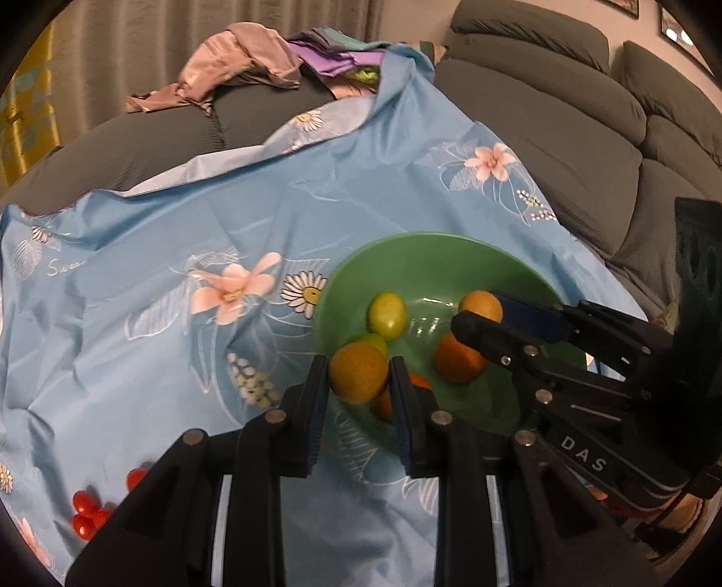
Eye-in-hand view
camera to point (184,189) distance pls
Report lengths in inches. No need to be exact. 16 inches
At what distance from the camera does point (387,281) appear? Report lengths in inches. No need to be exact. 10 inches
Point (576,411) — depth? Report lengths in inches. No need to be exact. 3 inches
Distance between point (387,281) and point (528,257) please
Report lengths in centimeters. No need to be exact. 27 centimeters
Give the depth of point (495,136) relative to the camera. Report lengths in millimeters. 506 millimeters
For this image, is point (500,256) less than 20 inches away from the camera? Yes
